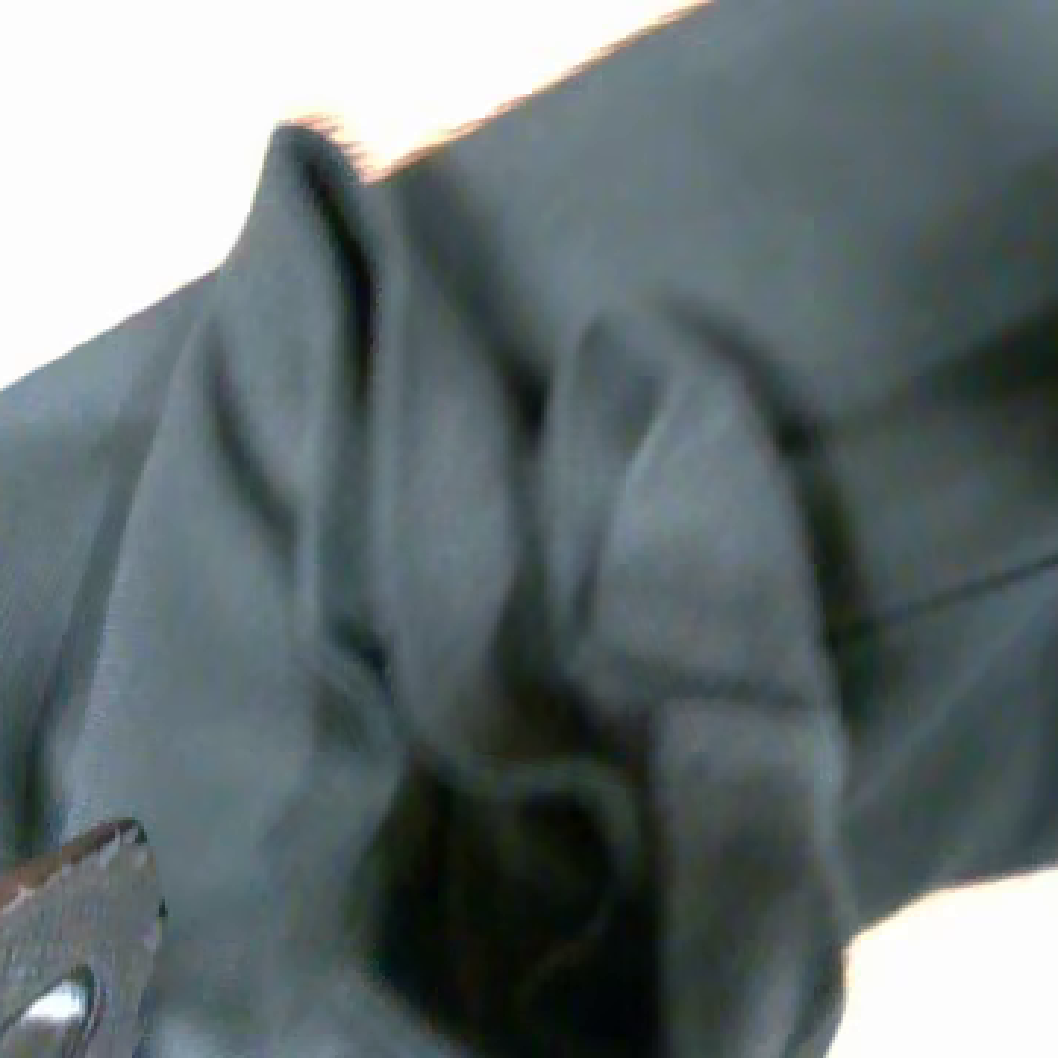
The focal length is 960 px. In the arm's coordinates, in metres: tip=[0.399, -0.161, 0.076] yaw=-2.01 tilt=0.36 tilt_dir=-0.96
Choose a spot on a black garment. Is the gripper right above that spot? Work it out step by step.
Black garment: pixel (806, 474)
Spot straight below the gripper: (541, 655)
Gap right in the picture: about 0.050 m
Gap up in the picture: about 0.032 m
Picture right, in the arm's axes = (cos(yaw), sin(yaw)) = (cos(-2.01), sin(-2.01)) = (-0.425, -0.905)
Picture up, in the arm's axes = (-sin(yaw), cos(yaw)) = (0.905, -0.425)
Move = gap right * picture right + gap up * picture up = 0.050 * (-0.425, -0.905) + 0.032 * (0.905, -0.425) = (0.008, -0.059) m
Goal = tip + move = (0.399, -0.161) + (0.008, -0.059) = (0.407, -0.220) m
Distance to move = sqrt(0.008^2 + (-0.059)^2) = 0.060 m
Lined up (within 0.02 m)? 0.060 >= 0.02, so no
